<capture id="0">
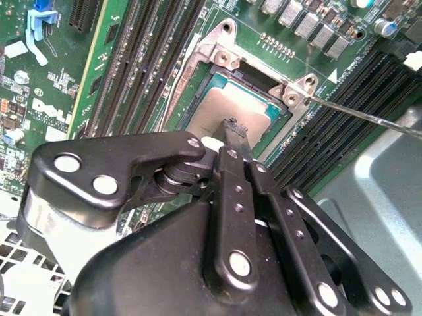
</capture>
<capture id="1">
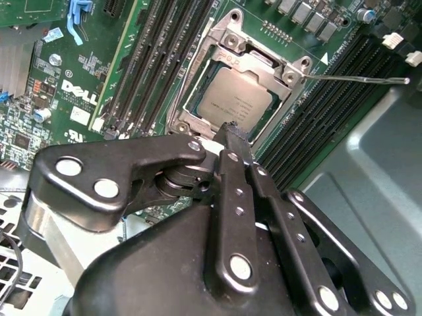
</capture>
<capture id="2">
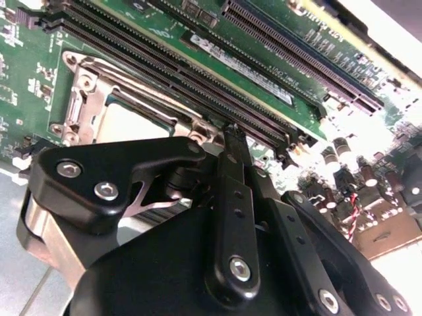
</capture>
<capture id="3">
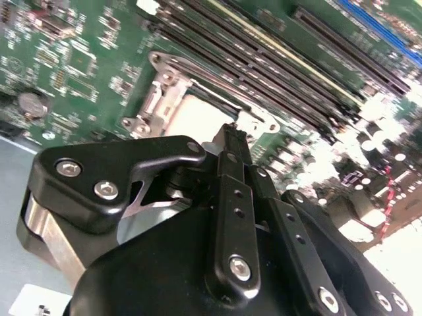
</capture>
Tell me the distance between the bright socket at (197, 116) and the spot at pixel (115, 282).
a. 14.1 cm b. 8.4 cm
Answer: a
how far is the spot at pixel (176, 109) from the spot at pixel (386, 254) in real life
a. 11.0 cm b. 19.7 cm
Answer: b
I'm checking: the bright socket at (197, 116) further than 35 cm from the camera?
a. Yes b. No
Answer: b
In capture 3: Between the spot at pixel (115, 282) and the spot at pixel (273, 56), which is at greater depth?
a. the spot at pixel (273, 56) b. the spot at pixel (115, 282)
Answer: a
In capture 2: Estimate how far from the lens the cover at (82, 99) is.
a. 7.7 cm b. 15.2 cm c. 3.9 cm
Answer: b
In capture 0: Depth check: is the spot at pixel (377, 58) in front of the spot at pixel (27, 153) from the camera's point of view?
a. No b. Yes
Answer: b
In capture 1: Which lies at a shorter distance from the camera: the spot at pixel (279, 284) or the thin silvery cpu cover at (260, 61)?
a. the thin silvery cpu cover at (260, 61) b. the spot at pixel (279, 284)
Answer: b
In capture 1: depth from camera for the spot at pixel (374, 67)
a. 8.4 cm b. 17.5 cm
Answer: b
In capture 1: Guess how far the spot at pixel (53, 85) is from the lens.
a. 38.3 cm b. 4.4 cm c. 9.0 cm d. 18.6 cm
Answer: d
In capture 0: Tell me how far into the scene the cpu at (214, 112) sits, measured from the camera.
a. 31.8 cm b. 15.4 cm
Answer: b
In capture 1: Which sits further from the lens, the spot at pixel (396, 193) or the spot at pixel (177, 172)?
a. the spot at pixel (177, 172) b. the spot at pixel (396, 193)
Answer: b
